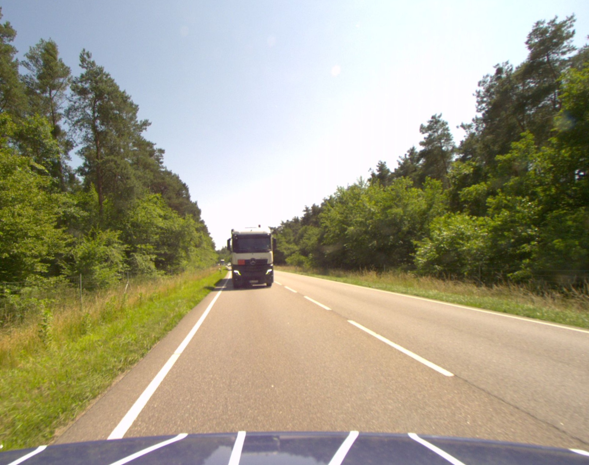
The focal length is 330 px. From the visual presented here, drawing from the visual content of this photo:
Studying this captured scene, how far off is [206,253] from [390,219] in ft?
178

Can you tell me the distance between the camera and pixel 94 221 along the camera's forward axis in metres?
26.9

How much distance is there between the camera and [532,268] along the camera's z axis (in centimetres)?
1621

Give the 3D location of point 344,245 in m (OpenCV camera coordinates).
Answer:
(5.19, 1.61, 38.62)

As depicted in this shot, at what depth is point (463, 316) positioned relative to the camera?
9.88 m

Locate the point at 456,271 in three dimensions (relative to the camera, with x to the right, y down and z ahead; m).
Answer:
(9.03, 2.36, 20.64)

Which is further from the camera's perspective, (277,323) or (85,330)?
(277,323)

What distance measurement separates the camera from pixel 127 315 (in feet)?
31.2

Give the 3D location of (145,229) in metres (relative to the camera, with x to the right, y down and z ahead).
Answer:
(-14.22, -0.31, 29.79)

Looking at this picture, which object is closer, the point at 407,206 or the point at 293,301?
the point at 293,301

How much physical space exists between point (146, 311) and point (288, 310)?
494cm

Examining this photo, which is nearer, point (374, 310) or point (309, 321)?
point (309, 321)

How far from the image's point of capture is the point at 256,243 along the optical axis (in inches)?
902

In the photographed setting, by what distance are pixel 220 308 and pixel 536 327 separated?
29.1 feet

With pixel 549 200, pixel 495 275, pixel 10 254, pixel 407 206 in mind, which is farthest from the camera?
pixel 407 206

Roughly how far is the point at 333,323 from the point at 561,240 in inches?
467

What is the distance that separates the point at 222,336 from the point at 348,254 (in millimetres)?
32233

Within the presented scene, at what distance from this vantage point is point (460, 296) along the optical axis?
15.2 metres

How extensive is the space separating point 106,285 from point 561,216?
25.6 meters

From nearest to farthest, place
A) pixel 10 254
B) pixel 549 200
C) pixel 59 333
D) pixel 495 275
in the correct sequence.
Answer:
1. pixel 59 333
2. pixel 10 254
3. pixel 495 275
4. pixel 549 200

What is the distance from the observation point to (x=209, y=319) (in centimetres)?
941

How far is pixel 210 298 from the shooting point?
49.5ft

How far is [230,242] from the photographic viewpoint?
1956cm
